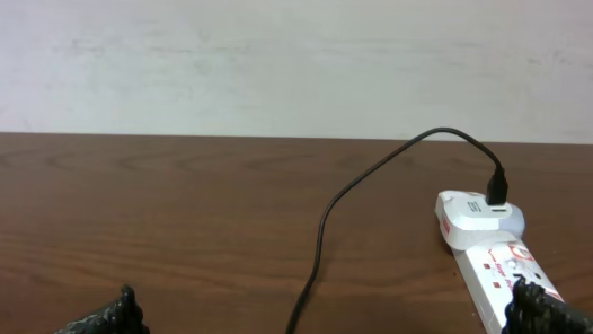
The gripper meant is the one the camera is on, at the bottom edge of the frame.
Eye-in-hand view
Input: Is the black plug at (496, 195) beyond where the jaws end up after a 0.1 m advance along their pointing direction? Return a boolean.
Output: True
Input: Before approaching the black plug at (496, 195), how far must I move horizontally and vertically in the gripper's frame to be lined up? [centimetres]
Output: 16.2 cm right, 6.9 cm down
